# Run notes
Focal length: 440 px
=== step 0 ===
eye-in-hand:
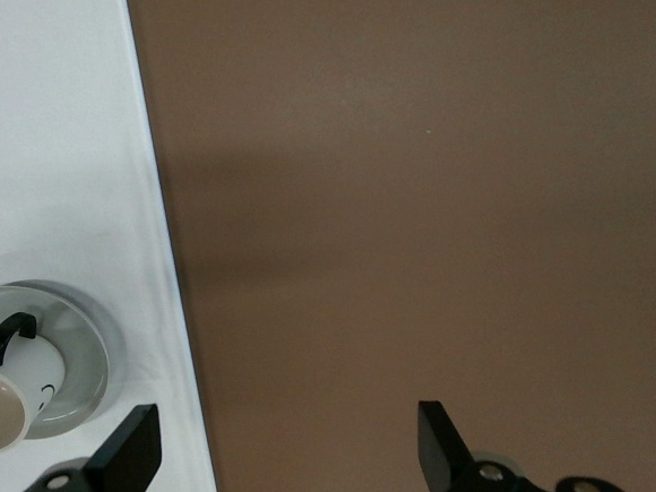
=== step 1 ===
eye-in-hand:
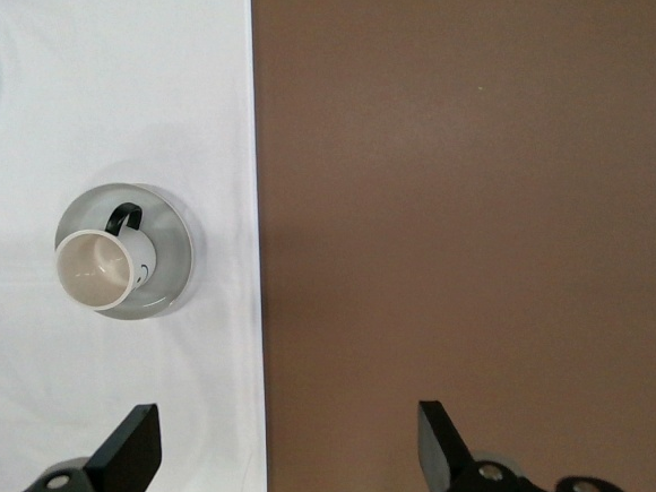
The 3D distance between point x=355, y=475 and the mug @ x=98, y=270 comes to 469 millimeters.
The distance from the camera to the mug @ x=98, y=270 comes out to 576 millimeters.
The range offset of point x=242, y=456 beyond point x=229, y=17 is 96 millimeters.
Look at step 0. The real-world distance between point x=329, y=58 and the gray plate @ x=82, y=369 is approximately 434 millimeters.
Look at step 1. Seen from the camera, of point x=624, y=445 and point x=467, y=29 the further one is point x=624, y=445.
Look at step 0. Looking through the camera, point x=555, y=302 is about 527 millimeters away.
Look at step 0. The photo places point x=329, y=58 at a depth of 439 millimeters.
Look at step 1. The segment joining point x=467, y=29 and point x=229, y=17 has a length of 295 millimeters.
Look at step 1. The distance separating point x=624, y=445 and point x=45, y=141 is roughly 905 millimeters.
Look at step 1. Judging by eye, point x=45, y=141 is 569 millimeters from the camera.
